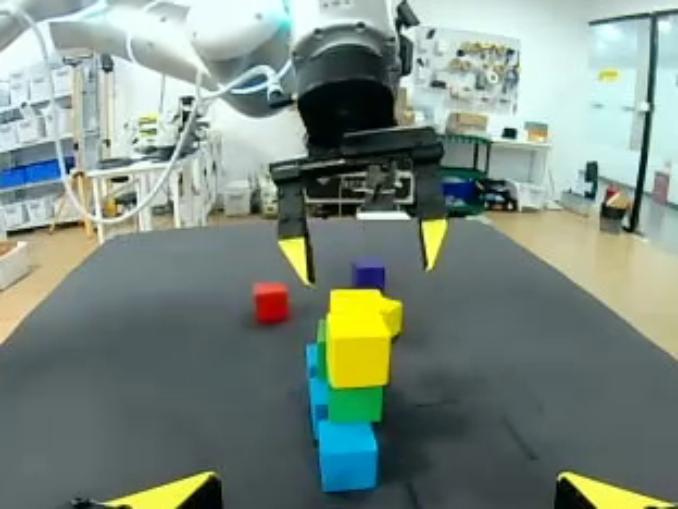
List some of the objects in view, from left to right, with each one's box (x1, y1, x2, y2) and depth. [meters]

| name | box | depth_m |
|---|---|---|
| red block | [252, 283, 289, 324] | 0.421 |
| blue block | [309, 378, 330, 439] | 0.284 |
| blue block | [317, 420, 378, 494] | 0.235 |
| yellow block | [326, 309, 391, 389] | 0.227 |
| green block | [328, 387, 385, 422] | 0.249 |
| purple block | [352, 259, 387, 291] | 0.496 |
| tool pegboard | [411, 26, 522, 115] | 4.066 |

